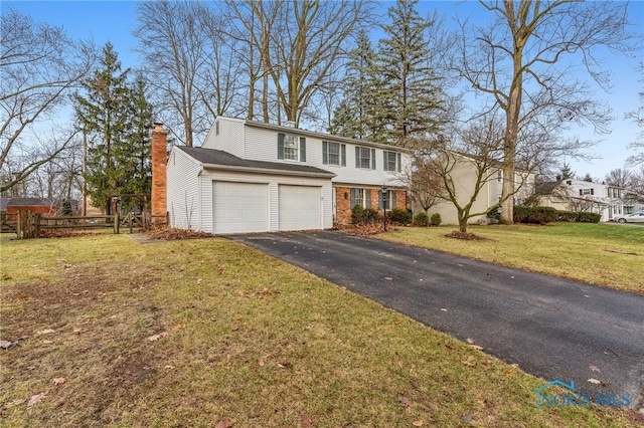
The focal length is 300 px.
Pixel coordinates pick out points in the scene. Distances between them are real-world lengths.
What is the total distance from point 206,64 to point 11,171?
14667 mm

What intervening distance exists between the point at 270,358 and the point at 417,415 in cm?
142

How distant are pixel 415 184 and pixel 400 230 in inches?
216

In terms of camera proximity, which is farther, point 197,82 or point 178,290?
point 197,82

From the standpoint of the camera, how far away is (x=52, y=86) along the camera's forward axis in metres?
13.8

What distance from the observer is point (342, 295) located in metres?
4.89

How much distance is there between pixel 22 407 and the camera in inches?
87.1

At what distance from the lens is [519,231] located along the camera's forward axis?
52.1 feet

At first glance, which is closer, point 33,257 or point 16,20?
point 33,257

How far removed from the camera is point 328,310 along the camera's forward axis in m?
4.21

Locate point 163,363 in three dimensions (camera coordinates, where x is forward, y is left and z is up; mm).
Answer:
(2809, 1487, -1402)

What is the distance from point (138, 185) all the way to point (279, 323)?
82.2 ft

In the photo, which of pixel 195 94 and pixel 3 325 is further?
pixel 195 94

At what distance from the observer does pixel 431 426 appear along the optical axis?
7.05ft

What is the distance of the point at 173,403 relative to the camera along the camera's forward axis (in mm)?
2268

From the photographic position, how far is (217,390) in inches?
95.8

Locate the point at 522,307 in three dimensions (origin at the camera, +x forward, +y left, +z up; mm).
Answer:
(4730, -3172, -1487)

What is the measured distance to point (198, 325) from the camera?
362cm

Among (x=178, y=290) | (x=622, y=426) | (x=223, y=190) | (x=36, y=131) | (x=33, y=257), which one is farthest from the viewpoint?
(x=36, y=131)

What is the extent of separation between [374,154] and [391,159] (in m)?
1.71

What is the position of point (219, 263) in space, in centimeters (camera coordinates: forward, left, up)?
(663, 226, -110)

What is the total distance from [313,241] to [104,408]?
332 inches

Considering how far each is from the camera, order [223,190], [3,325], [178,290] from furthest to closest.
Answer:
1. [223,190]
2. [178,290]
3. [3,325]
